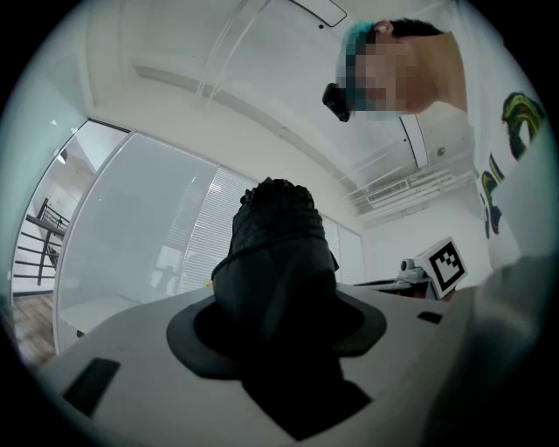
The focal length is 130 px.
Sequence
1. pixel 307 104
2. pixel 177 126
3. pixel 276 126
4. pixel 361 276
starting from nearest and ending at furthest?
pixel 177 126 < pixel 307 104 < pixel 276 126 < pixel 361 276

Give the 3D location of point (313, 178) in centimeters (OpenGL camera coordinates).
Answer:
(61.9, 83.0, -233.8)

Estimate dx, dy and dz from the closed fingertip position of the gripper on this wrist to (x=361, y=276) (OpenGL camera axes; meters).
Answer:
(1.751, -1.101, -2.364)

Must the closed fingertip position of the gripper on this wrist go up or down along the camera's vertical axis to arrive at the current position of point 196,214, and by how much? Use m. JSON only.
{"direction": "up", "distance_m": 0.132}

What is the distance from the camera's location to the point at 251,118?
5.963ft

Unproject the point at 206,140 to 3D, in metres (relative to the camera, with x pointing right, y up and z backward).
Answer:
(-0.855, 0.973, -1.276)

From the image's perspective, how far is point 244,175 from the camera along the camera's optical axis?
1476mm

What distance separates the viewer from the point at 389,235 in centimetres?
260.2

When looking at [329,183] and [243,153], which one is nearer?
[243,153]

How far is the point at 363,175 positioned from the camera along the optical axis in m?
2.530

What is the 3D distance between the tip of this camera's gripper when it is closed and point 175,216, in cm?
122.2

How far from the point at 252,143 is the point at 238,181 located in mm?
711

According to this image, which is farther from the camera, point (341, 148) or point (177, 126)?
point (341, 148)

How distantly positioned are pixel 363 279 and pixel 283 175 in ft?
9.021

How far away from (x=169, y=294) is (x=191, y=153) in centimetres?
134.8

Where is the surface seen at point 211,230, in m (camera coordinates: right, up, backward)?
(-0.613, -0.071, -1.111)

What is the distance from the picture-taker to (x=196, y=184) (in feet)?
3.684

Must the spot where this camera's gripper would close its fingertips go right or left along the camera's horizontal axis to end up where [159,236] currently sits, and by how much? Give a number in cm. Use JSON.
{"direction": "left", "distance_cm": 95.9}

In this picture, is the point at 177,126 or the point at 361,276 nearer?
the point at 177,126

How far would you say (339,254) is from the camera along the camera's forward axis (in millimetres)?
2159

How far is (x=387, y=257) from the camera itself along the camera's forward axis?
2.453m

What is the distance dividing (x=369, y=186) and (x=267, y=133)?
2.539m

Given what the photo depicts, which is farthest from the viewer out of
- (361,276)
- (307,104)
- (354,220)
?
(354,220)

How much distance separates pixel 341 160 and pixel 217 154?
2.165 m

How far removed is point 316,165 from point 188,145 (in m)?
2.318

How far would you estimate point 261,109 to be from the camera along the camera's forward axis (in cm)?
154.0

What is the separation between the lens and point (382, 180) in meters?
2.498
